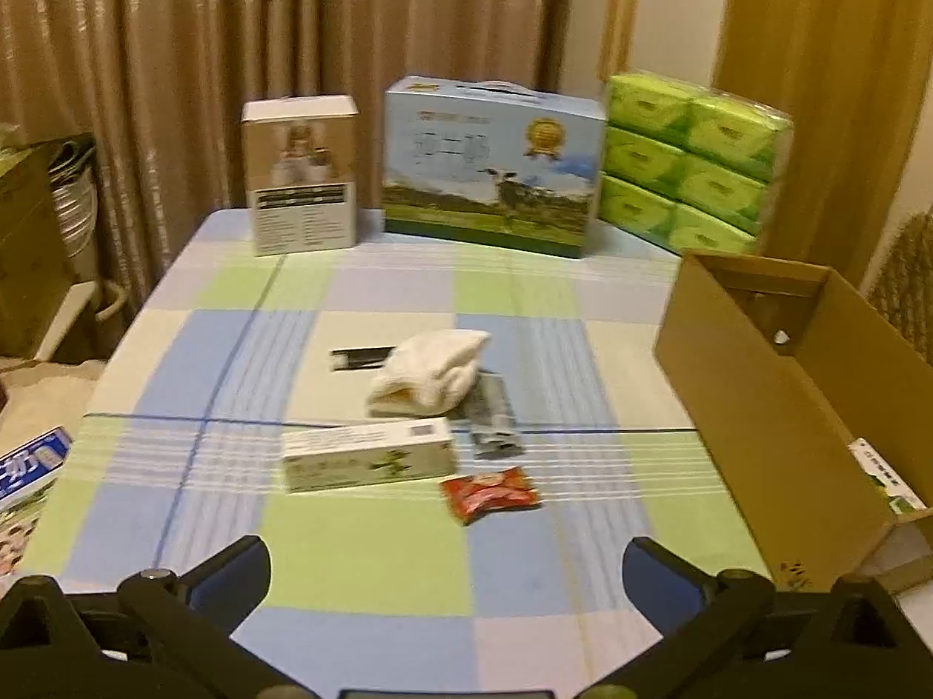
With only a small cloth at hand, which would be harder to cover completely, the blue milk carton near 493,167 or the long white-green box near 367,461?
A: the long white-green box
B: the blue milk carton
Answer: B
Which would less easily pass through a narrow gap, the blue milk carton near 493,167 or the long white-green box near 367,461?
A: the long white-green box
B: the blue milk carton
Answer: B
